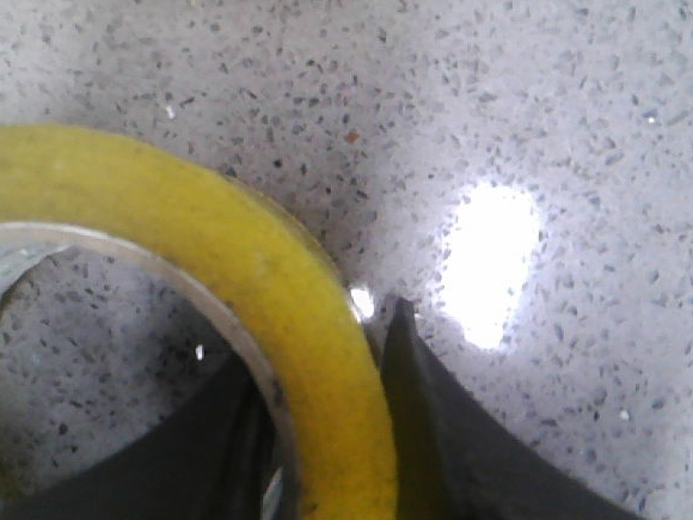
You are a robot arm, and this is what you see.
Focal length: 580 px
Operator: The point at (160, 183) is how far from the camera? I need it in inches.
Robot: About 3.5in.
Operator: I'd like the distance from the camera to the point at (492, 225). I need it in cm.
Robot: Approximately 13.5cm.
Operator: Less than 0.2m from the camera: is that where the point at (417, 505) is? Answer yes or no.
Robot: yes
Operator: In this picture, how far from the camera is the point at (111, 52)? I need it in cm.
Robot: About 13.9cm from the camera.
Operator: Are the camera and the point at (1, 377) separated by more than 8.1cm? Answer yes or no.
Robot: yes
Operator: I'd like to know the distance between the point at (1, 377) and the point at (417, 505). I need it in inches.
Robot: Approximately 4.4in.
